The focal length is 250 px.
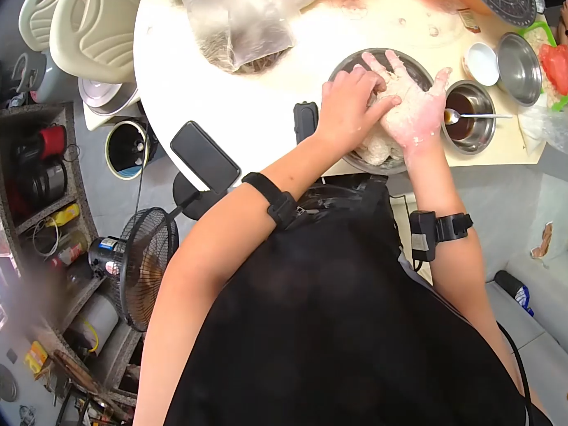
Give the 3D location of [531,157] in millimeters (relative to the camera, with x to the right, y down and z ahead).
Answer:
(778, -181, 496)

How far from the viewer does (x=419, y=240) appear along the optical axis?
0.296 m

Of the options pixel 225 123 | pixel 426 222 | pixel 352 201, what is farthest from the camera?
pixel 225 123

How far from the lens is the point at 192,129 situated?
1.625 ft

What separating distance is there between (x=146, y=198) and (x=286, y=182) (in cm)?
123.1

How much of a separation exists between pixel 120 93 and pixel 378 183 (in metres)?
0.979

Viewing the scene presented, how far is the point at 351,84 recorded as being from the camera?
31.8 centimetres

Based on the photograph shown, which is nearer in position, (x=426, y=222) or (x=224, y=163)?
(x=426, y=222)

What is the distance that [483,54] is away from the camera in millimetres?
364

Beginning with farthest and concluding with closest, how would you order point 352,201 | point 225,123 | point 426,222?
point 225,123 → point 352,201 → point 426,222

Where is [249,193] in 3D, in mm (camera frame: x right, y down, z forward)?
(-40, -22, 289)

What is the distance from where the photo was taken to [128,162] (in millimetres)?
1070

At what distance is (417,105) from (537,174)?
1990mm

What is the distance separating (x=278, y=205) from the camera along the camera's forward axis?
0.292 m

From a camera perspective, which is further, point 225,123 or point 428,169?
point 225,123

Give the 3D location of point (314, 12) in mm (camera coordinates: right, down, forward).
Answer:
(43, -429, 414)

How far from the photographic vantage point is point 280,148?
515 millimetres

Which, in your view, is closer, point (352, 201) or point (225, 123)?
point (352, 201)

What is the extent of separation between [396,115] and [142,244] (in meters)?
0.721

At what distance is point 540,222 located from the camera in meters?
1.338

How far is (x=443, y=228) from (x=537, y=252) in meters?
2.343

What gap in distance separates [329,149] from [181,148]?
0.337m

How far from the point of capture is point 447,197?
0.296 meters
